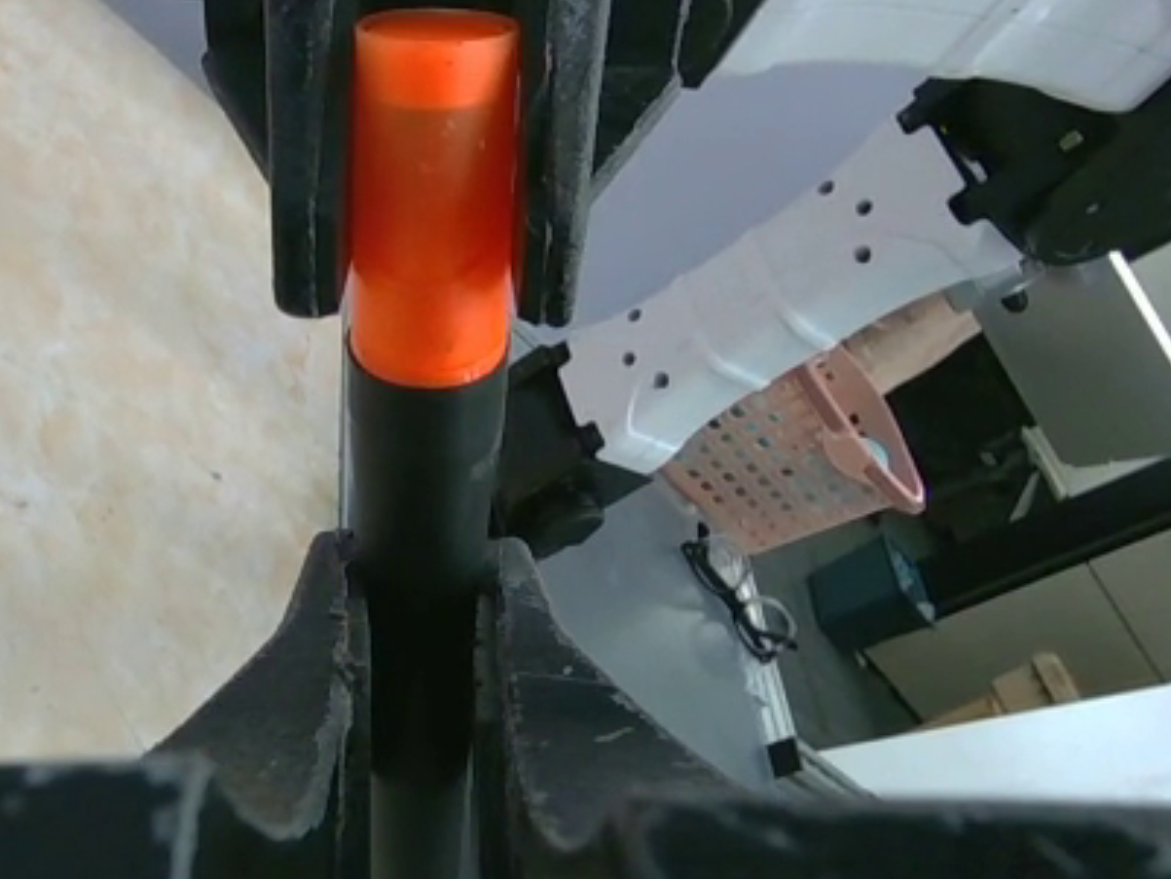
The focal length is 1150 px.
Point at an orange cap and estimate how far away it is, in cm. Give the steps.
Pixel: (433, 71)
Edge pixels: (351, 200), (515, 200)
Size in the image = 515 - 351 = 164 px
True size: about 1.5 cm
Depth = focal length * true size / size in the image = 1150 * 1.5 / 164 = 10.5 cm
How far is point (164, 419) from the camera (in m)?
0.531
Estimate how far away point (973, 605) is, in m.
4.266
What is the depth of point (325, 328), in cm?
69.3
